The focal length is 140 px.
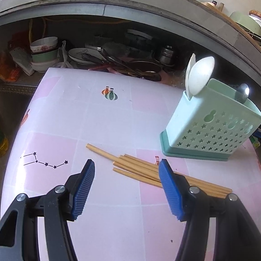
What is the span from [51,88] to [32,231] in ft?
1.039

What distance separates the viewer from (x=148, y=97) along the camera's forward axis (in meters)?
0.349

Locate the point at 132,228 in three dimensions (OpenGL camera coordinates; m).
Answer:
(0.004, -0.123, -0.144)

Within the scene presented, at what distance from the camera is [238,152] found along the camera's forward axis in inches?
11.97

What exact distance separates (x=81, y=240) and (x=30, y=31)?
0.950 m

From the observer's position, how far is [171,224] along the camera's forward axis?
6.17 inches

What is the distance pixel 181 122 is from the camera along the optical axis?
0.200 metres

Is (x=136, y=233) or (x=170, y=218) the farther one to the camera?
(x=170, y=218)

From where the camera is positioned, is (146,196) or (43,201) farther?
(146,196)

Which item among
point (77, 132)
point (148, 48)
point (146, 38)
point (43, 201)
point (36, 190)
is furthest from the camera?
point (148, 48)

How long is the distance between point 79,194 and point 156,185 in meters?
0.143

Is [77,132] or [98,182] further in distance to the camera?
[77,132]

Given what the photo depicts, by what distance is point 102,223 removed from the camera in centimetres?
14.0

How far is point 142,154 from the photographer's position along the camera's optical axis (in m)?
0.229

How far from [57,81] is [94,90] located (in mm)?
105

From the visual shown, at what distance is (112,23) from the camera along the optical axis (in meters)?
0.582

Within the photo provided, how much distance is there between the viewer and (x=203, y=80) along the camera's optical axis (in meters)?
0.136

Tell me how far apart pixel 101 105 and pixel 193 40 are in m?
0.322

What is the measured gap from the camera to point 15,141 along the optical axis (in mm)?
183

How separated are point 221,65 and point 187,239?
97.0 cm

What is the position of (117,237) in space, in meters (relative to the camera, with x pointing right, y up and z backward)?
(-0.015, -0.130, -0.131)

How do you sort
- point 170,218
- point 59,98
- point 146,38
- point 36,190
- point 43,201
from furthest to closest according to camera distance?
point 146,38, point 59,98, point 170,218, point 36,190, point 43,201

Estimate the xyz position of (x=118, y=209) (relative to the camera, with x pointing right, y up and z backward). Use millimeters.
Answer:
(-14, -101, -158)
